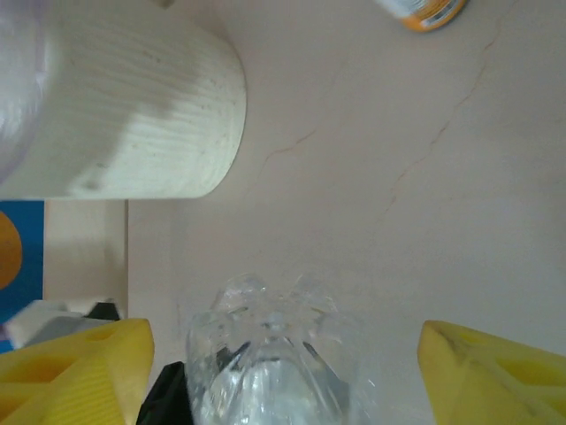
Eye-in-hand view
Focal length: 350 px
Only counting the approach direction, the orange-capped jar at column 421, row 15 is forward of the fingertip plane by 20.2cm.
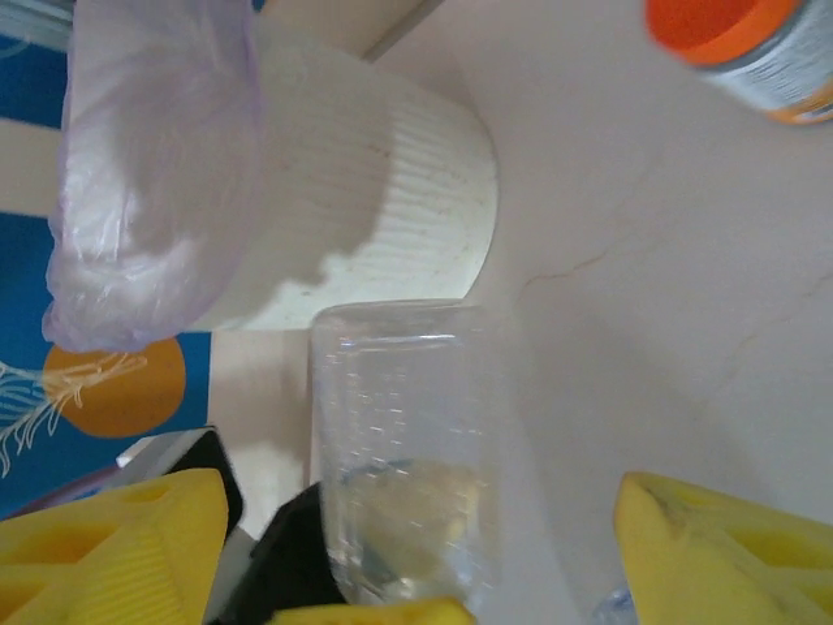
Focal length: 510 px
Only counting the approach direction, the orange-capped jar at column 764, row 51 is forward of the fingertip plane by 14.3cm.
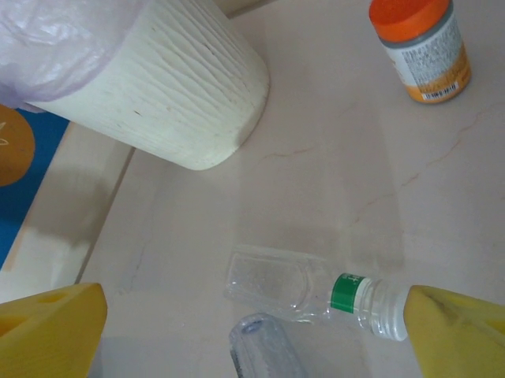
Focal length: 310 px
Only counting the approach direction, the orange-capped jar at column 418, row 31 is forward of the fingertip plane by 17.9cm.
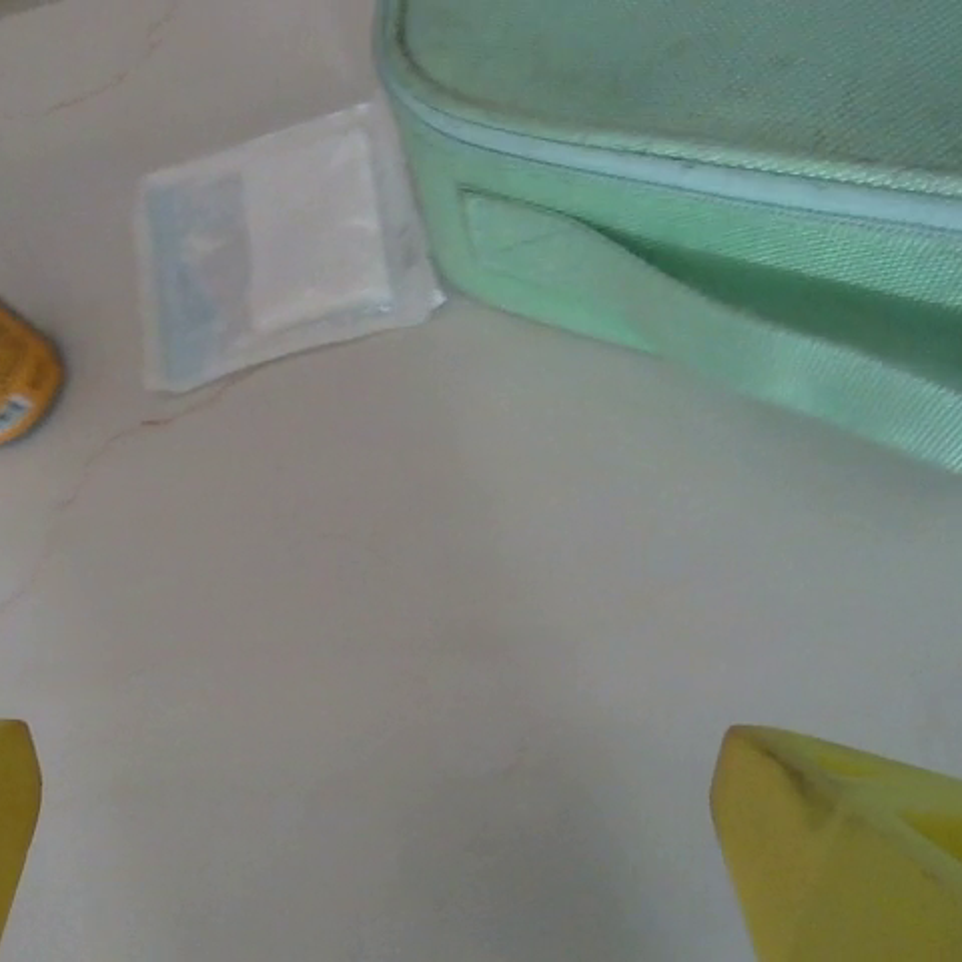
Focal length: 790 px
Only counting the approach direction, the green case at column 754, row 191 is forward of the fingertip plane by 9.3cm.
